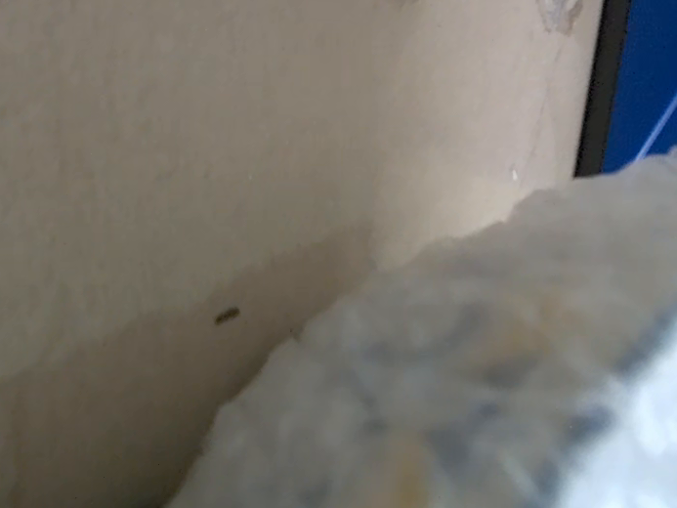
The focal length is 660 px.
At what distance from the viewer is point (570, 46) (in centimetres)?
20.4

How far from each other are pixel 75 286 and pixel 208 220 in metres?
0.02

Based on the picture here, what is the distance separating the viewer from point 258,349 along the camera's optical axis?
108 millimetres

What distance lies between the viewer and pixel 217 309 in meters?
0.10

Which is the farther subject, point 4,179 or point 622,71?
point 622,71

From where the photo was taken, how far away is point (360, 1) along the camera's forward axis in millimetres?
107

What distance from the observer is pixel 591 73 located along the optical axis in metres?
0.23

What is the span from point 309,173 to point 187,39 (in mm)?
36

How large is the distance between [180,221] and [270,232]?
0.02 metres

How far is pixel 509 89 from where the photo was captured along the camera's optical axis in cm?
17.2

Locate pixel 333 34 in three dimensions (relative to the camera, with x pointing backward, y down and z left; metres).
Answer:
(-0.102, -0.033, 0.001)

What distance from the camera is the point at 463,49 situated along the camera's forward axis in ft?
0.47

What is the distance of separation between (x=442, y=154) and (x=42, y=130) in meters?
0.10

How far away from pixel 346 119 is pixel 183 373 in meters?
0.05

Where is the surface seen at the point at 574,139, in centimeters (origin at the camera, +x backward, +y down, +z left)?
(-23.5, -3.8, -7.8)

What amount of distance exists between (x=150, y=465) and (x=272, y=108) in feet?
0.16

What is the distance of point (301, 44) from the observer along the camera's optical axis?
0.313 feet

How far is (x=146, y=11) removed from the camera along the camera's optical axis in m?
0.07

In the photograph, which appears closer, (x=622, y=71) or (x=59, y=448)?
(x=59, y=448)

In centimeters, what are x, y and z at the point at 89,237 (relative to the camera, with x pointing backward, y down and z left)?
(-7.3, -0.2, 2.9)
